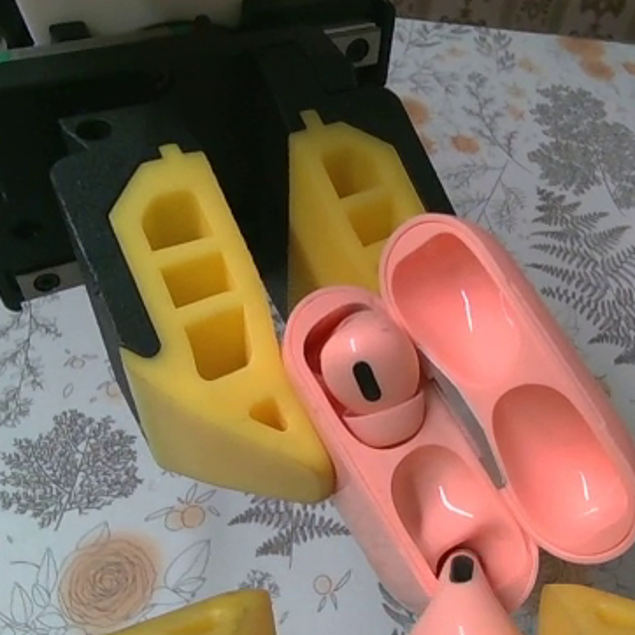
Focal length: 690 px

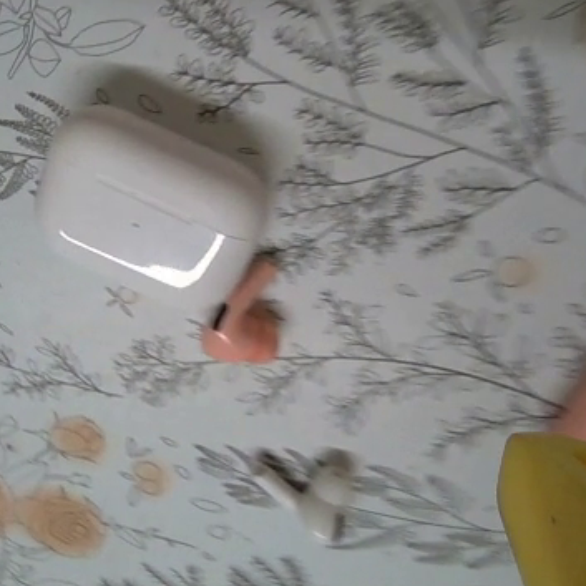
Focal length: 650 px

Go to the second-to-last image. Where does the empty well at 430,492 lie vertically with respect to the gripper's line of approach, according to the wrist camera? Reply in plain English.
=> According to the wrist camera, the empty well at 430,492 sits relative to the claw's center line at 0.9 centimetres up.
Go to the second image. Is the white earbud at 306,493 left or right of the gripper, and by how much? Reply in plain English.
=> The left-right offset of the white earbud at 306,493 with respect to the end effector is 2.3 centimetres right.
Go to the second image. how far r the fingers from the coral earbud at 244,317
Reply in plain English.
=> From the fingertips, the distance to the coral earbud at 244,317 comes to 8.9 centimetres.
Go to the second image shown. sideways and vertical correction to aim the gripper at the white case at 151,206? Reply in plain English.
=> Depth aside, aligning with the white case at 151,206 needs a move of 2.0 centimetres left and 0.6 centimetres up.
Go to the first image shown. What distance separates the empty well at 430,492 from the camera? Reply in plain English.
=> The empty well at 430,492 is at a depth of 10.5 centimetres.
